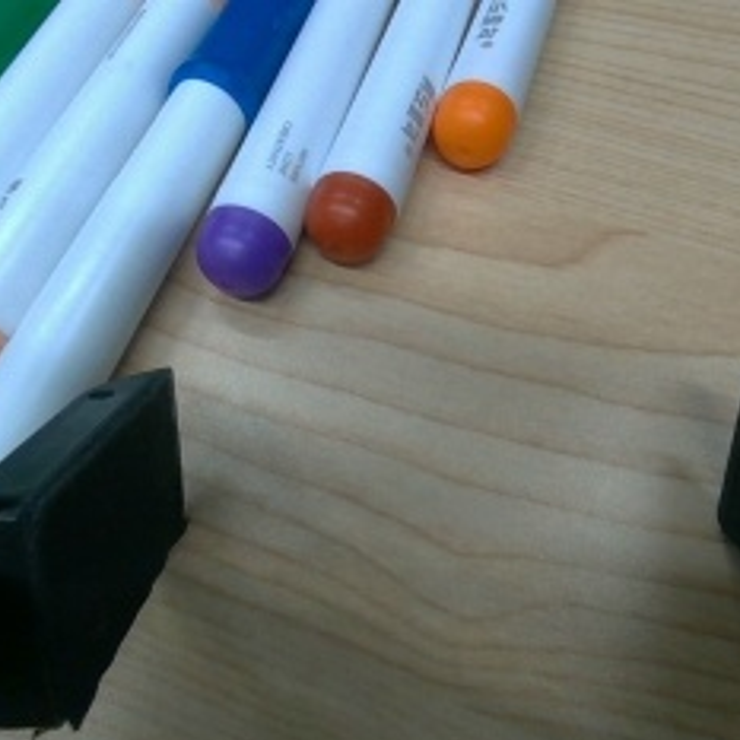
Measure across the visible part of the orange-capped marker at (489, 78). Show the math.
Actual span: about 1.3 cm
Opposite edges: (455, 67), (524, 90)
Apparent span = sqrt((524 - 455)^2 + (90 - 67)^2) = 73 px
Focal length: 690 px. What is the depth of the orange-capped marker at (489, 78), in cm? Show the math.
Distance = focal length * actual span / apparent span = 690 * 1.3 / 73 = 12.3 cm
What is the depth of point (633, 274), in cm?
12.1
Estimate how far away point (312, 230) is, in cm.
11.4
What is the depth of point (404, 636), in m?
0.093
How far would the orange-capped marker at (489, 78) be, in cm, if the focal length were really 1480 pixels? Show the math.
Distance = focal length * actual span / apparent span = 1480 * 1.3 / 73 = 26.4 cm
